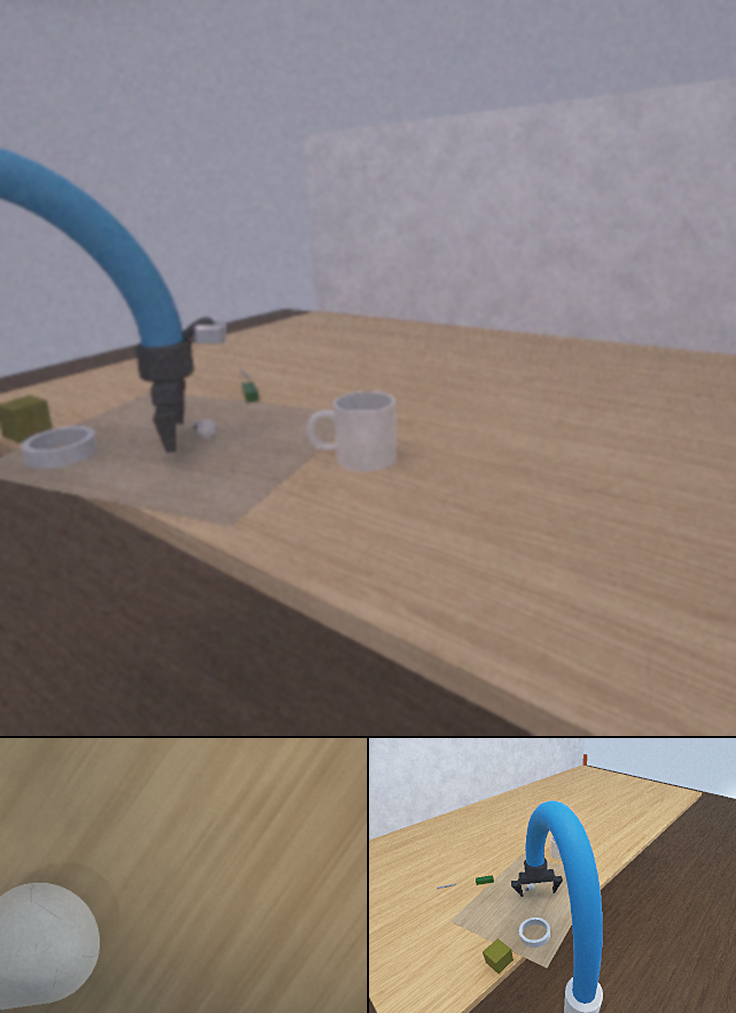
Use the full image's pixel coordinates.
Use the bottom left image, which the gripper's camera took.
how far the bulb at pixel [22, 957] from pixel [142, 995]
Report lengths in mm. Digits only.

40

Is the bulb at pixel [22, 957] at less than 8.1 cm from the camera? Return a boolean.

False

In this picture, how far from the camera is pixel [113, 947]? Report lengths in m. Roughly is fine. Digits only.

0.15

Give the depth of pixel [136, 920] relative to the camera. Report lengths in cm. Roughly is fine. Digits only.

15

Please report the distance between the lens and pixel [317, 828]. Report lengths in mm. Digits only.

151

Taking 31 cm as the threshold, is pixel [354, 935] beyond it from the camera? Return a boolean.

False

